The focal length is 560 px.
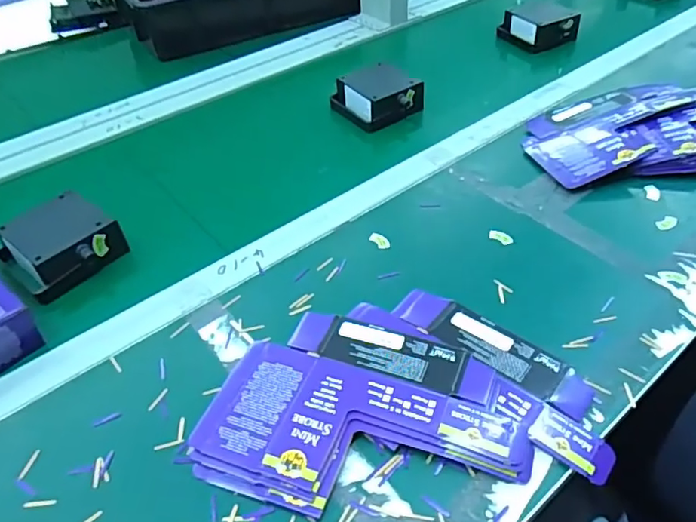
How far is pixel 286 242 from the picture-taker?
1.788 feet

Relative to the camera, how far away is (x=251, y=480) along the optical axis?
1.205 ft

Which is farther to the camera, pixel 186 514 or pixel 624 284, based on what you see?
pixel 624 284

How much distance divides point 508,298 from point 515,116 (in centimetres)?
30.1

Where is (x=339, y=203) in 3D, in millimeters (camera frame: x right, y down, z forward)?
(-8, -61, 587)

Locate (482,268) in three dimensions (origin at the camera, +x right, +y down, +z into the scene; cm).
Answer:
(12.3, 0.7, 49.9)

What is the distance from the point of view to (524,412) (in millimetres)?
389

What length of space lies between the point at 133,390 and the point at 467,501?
25.7cm

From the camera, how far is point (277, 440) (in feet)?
1.243

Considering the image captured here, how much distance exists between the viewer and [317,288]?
0.493 meters

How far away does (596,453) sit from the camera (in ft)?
1.206

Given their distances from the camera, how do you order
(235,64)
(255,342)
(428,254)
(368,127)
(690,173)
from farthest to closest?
(235,64)
(368,127)
(690,173)
(428,254)
(255,342)

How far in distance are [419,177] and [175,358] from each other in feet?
1.036

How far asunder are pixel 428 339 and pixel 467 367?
0.038 m

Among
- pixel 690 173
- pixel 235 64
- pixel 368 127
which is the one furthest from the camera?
pixel 235 64

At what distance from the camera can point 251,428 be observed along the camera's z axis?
1.272 ft

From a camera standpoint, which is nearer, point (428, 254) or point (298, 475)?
point (298, 475)

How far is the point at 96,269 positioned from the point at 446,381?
0.348m

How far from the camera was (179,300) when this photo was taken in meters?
0.491

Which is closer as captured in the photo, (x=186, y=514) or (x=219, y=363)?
(x=186, y=514)

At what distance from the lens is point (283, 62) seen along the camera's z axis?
0.857 meters

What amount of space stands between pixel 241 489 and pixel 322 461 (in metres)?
0.055

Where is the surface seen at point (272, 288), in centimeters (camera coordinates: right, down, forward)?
(-6.6, 2.4, 49.5)
